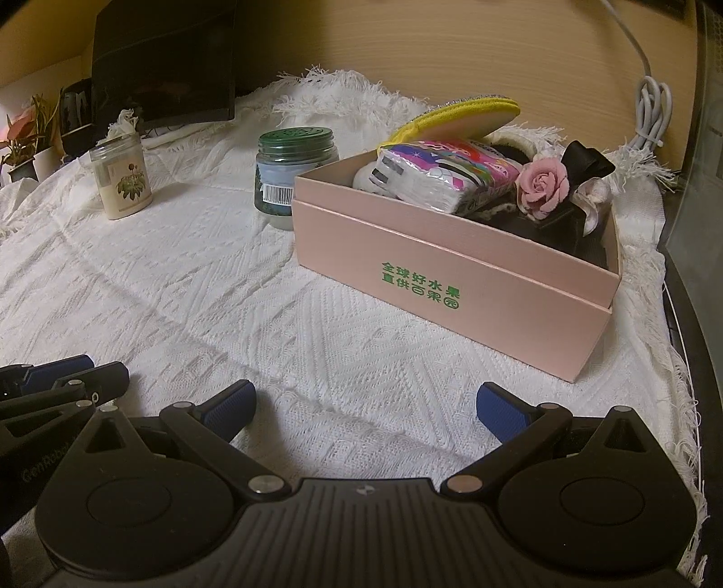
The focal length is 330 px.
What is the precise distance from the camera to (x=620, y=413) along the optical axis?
7.2 centimetres

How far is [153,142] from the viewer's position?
1.715ft

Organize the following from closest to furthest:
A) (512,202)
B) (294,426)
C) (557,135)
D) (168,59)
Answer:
(294,426) → (512,202) → (557,135) → (168,59)

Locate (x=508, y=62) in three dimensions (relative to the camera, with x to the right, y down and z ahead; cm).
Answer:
(16.5, -28.0, 29.0)

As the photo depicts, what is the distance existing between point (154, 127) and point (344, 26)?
16.10 inches

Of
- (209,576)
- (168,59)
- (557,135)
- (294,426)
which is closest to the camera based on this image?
(209,576)

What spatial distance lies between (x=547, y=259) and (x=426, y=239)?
61 mm

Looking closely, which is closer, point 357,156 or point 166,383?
point 166,383

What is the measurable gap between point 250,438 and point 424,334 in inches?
4.20

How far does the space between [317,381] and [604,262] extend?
0.563 ft

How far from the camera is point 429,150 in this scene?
16.8 cm

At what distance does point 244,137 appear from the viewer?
44.4cm

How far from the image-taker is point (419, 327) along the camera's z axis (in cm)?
19.0

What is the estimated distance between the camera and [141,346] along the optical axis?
0.172m

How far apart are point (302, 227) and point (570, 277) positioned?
0.164 metres

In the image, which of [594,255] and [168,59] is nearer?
[594,255]

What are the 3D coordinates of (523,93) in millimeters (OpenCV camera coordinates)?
(181, -244, 303)

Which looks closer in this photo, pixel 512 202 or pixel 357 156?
pixel 512 202

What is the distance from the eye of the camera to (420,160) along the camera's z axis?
0.159 m

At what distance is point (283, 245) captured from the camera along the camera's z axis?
26.4 cm

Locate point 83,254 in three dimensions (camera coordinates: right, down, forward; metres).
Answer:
(-0.311, -0.056, 0.273)

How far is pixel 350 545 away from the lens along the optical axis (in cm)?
4.2

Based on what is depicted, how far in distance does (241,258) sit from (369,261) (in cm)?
11.3
